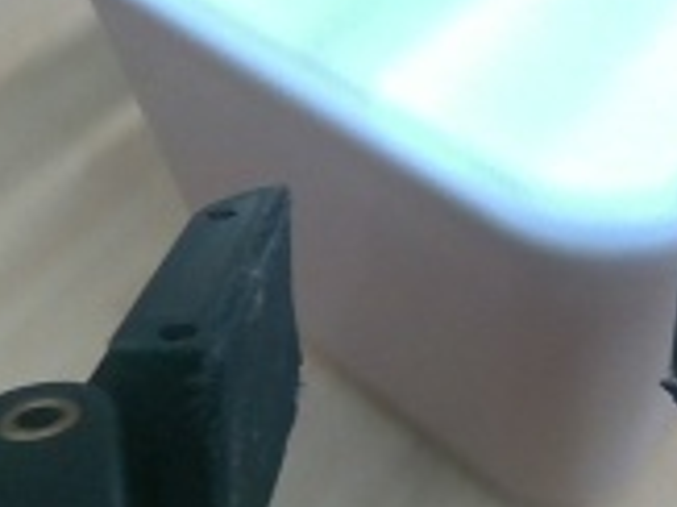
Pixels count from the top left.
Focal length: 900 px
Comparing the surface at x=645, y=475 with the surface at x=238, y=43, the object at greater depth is the surface at x=645, y=475.
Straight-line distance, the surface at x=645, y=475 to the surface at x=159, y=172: 0.188 meters.
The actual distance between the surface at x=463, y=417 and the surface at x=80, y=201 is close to 0.163 meters.
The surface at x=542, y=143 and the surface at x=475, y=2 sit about 0.063 meters from each other.
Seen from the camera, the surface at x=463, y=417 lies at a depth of 0.221 meters.
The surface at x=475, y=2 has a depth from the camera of 0.309 meters.
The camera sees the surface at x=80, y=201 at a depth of 0.317 meters.
